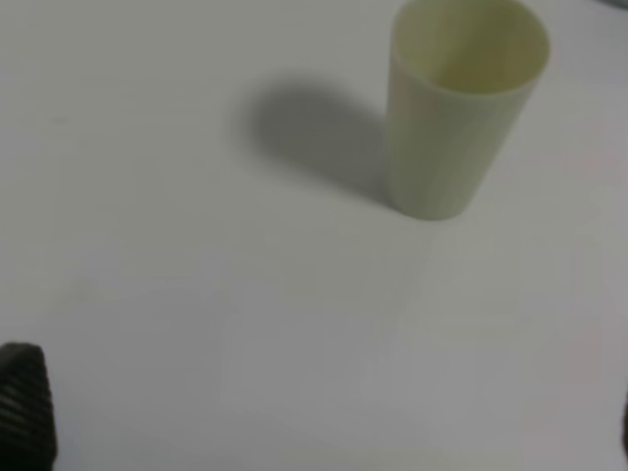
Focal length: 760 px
the yellow cup @ (462, 96) depth value = 290 mm
estimated depth of pixel (565, 430) = 315 mm
depth diff pixel (332, 33) - pixel (93, 395) = 149 mm
depth at pixel (356, 14) = 471 mm
